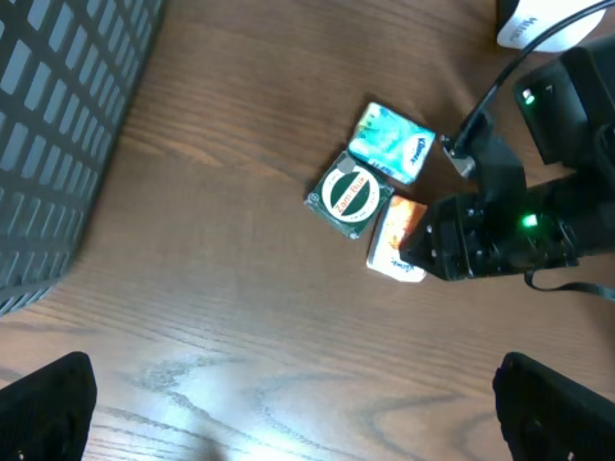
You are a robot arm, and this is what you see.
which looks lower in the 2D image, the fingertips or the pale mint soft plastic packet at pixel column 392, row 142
The fingertips
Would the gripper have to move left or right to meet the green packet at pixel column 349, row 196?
right
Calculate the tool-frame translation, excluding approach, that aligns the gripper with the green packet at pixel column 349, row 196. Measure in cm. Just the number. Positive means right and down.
(5.5, 7.4)
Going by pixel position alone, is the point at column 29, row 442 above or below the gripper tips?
Below
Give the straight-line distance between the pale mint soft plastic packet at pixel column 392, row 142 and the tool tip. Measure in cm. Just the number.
34.2
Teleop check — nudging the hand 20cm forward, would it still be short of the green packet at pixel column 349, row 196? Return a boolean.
True
